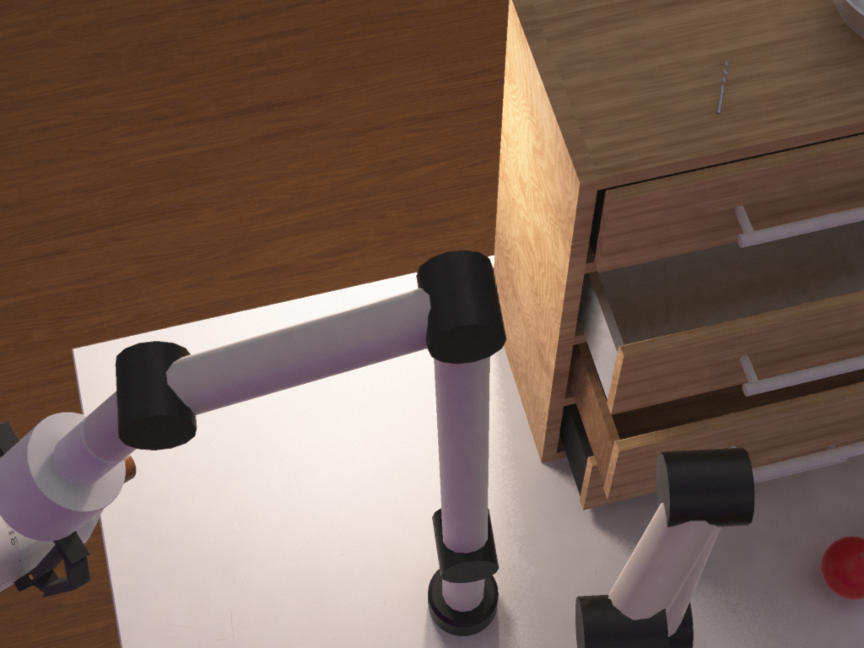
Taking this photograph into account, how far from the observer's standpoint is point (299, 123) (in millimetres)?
3008

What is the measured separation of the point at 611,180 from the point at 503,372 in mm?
524

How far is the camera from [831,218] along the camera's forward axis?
4.151 ft

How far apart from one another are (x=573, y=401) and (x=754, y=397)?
17.7cm

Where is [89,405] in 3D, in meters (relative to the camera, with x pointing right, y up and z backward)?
(-0.371, -0.088, -1.687)

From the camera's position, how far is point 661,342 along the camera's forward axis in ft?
4.257

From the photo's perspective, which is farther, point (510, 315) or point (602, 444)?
point (510, 315)

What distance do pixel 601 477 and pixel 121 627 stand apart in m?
0.503

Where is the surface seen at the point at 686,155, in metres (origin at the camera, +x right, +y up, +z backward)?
(0.198, 0.131, -1.217)

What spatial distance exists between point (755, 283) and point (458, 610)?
0.430 metres

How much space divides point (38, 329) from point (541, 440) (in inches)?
56.03

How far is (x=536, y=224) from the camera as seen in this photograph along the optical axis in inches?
55.20

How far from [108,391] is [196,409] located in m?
0.653

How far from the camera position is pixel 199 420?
1678mm

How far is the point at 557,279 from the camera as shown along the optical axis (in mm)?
1365

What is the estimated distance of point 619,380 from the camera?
1326mm

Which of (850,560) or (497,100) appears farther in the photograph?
(497,100)

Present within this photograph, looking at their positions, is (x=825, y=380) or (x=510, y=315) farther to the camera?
(x=510, y=315)

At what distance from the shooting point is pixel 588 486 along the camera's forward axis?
5.097 ft

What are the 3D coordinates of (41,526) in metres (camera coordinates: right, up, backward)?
(-0.292, -0.152, -1.169)

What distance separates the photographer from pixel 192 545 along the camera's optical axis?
1.607 metres

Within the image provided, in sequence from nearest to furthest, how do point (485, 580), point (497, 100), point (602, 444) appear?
point (602, 444), point (485, 580), point (497, 100)

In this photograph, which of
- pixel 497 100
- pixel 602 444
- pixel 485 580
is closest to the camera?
pixel 602 444
